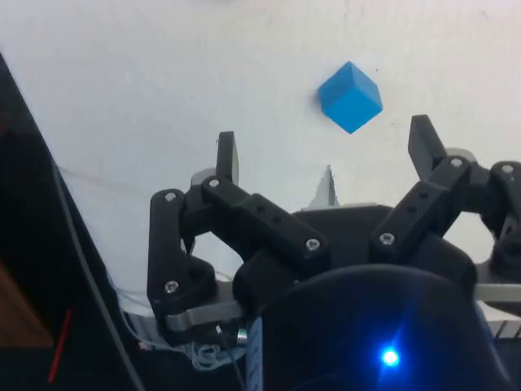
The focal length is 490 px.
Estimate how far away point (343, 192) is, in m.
0.719
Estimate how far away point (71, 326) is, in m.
1.151
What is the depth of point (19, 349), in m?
1.116
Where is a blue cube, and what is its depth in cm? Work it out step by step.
Position in the image: (350, 96)
Endpoints: (330, 76), (368, 120)
Span in pixels = √((368 − 330)² + (120 − 76)²) = 58 px
Real span ≈ 6.8 cm
Depth = focal length × real span / span in pixels = 490 × 6.8 / 58 = 57.4 cm
